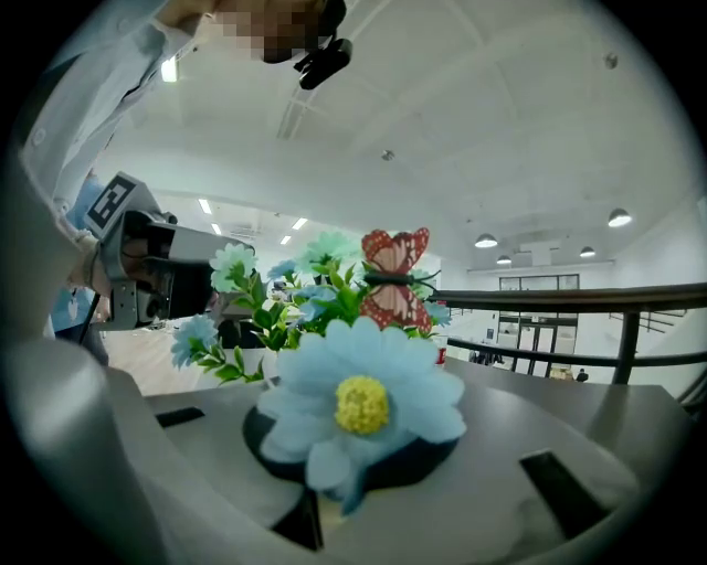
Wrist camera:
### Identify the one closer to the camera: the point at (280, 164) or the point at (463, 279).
The point at (280, 164).

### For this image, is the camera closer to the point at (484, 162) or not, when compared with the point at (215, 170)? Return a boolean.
False

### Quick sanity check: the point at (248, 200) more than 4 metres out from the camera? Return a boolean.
False

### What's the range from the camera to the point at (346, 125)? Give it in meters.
Maybe 2.12 metres.

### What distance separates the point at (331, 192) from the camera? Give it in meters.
Roughly 2.74 metres.

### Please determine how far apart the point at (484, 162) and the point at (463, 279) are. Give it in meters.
Roughly 4.88 metres in a straight line.

